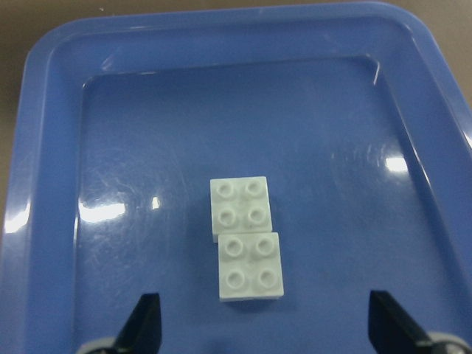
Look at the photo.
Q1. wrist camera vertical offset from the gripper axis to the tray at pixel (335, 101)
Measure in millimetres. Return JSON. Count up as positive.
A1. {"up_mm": 104}

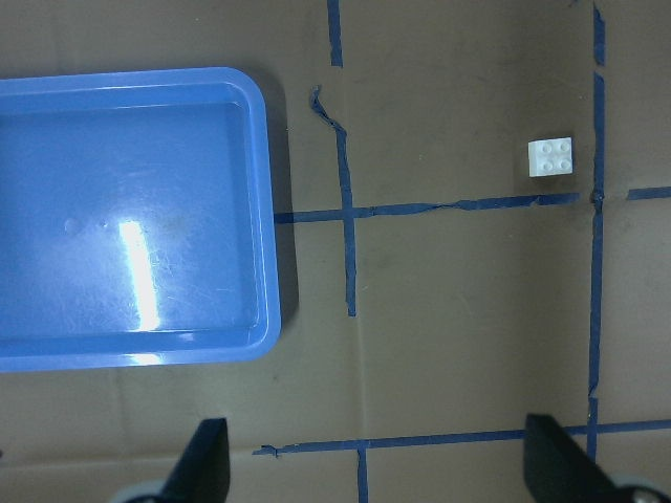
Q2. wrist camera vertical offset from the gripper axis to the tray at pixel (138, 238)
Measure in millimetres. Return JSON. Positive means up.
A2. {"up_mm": 42}

